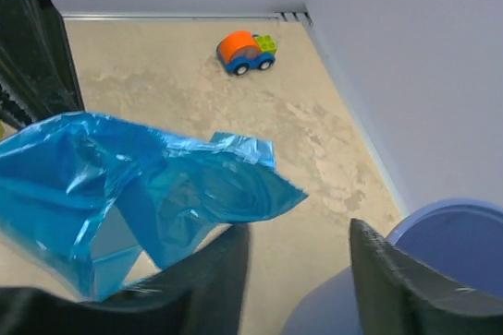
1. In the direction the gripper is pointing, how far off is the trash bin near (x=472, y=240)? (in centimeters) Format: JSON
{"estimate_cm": 9.9}
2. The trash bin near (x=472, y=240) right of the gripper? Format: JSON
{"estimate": true}
